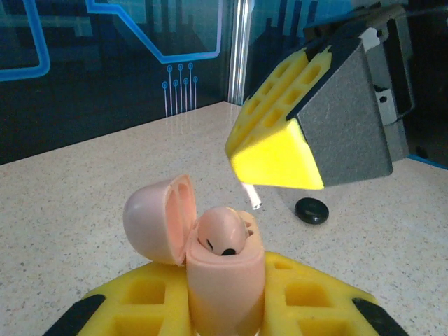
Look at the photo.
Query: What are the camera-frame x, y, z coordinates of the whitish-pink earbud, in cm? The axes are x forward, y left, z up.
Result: (6.6, 0.0, -1.6)
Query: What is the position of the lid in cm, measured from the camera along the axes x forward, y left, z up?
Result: (6.2, 1.5, -1.1)
